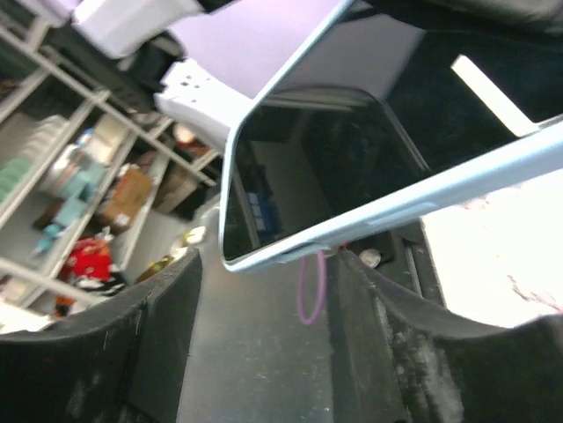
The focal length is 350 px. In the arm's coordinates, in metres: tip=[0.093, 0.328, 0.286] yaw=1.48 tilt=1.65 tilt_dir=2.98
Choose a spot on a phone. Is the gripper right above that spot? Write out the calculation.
Phone: pixel (411, 96)
Going straight down, the gripper lands at: (269, 259)
Error right in the picture ≈ 0.081 m
Error up in the picture ≈ -0.020 m, ignoring height (the point only appears above the landing spot because of the viewpoint)
Picture right, in the arm's axes = (cos(yaw), sin(yaw)) = (cos(1.48), sin(1.48)) = (0.091, 0.996)
Picture up, in the arm's axes = (-sin(yaw), cos(yaw)) = (-0.996, 0.091)
Move = error right × picture right + error up × picture up = 0.081 × (0.091, 0.996) + (-0.020) × (-0.996, 0.091) = (0.027, 0.079) m
Target = tip + move = (0.093, 0.328) + (0.027, 0.079) = (0.120, 0.407) m
Length of the move = √(0.027² + 0.079²) = 0.083 m
Lined up (within 0.02 m)? 0.083 ≥ 0.02, so no
